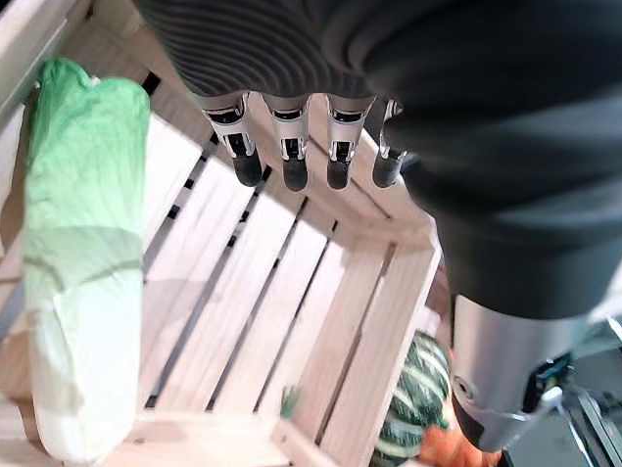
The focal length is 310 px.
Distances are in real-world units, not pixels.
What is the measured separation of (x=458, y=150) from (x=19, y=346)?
0.381 metres

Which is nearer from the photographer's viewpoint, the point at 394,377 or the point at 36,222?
the point at 36,222

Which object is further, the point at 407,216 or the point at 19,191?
the point at 407,216

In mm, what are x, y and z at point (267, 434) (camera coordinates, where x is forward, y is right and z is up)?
(406, -58, -274)

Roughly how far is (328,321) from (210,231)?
25.4cm

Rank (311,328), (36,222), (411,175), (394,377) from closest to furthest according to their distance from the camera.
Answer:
(411,175), (36,222), (394,377), (311,328)

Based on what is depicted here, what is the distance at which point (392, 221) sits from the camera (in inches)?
18.58

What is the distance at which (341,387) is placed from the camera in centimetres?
44.2

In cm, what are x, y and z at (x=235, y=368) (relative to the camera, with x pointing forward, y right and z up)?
(42.9, -10.7, -19.2)

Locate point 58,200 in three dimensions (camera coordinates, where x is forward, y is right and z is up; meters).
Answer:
(0.246, -0.195, 0.025)

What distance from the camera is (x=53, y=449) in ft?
0.753

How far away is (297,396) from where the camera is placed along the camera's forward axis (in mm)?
476

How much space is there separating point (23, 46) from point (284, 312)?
15.22 inches

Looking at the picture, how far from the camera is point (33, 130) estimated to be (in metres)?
0.249

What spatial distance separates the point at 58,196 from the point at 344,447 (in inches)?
16.69

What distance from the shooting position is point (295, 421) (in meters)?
0.455

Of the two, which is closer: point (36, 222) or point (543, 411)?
point (543, 411)

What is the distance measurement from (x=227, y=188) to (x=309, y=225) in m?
0.140

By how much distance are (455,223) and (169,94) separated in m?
0.348

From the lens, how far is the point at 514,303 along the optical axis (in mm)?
69

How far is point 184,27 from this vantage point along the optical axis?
6.8 centimetres

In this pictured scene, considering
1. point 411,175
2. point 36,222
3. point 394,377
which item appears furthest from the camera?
point 394,377

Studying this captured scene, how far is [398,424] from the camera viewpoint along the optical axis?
1.375ft
